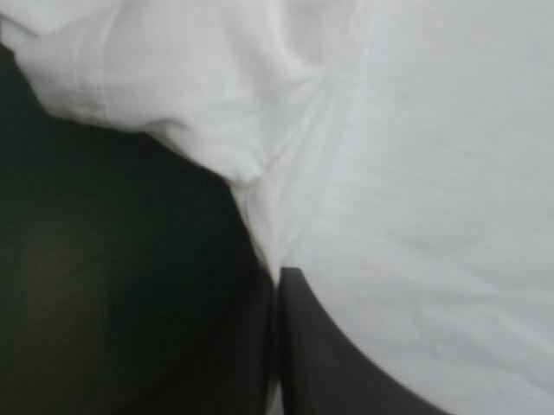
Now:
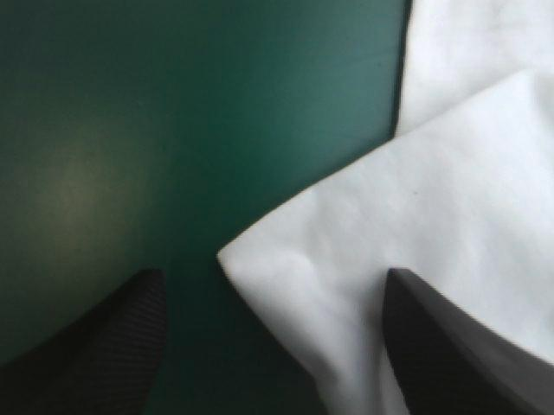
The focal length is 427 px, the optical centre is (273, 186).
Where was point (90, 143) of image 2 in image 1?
out of view
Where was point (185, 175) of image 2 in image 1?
out of view
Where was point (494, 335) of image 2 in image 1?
on the gripper
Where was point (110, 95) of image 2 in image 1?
out of view
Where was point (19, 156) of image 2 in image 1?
out of view
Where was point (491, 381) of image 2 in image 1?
on the gripper
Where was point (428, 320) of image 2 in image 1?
on the gripper
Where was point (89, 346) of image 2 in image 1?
on the gripper
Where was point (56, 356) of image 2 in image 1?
on the gripper
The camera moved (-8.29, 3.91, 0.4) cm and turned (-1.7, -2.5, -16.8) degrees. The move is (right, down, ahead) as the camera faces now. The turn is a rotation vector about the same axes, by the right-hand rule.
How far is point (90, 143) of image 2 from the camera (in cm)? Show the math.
Same point in image 1: out of view, so can't triangulate
Estimated depth ≈ 13.3 cm
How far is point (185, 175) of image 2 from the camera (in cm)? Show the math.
Same point in image 1: out of view, so can't triangulate
Estimated depth ≈ 13.4 cm
